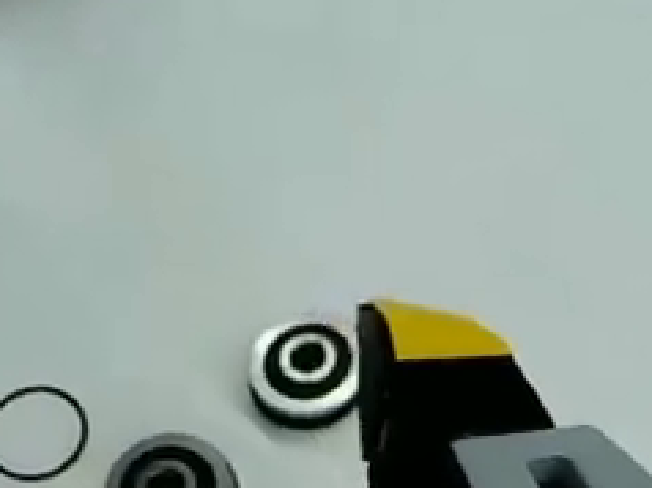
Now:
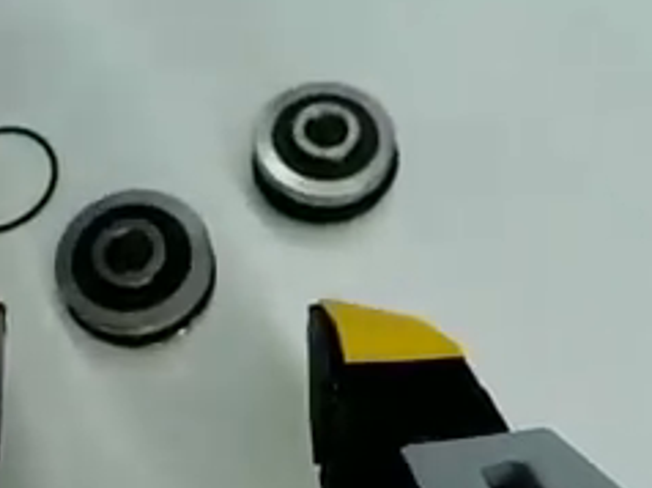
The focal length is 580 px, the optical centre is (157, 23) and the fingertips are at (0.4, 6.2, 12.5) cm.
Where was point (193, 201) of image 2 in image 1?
[208, 436]
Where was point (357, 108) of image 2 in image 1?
[332, 333]
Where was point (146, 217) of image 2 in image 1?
[175, 457]
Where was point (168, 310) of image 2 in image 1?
out of view
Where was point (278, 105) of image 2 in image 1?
[266, 340]
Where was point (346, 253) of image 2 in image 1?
[338, 451]
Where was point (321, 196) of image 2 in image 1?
[312, 409]
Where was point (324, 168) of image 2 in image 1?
[310, 389]
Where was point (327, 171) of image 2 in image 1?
[313, 391]
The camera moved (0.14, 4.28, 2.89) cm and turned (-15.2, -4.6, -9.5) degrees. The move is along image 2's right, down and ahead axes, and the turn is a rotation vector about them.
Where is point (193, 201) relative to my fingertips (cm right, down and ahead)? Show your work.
Match in image 1: (208, 436)
Lens distortion: too large to triangulate
Depth ≈ 17.1 cm
Right of the camera ≈ 1.1 cm
Down from the camera ≈ 5.4 cm
Offset = (right, down, depth) − fingertips = (1.1, 5.4, 17.1) − (0.4, 6.2, 12.5) = (0.7, -0.8, 4.6) cm
Between the fingers? no
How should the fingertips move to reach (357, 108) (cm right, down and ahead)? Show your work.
Match in image 1: (332, 333)
Lens distortion: too large to triangulate
Depth ≈ 16.3 cm
Right of the camera ≈ 5.9 cm
Down from the camera ≈ 2.5 cm
Offset = (right, down, depth) − fingertips = (5.9, 2.5, 16.3) − (0.4, 6.2, 12.5) = (5.5, -3.7, 3.8) cm
Between the fingers? no
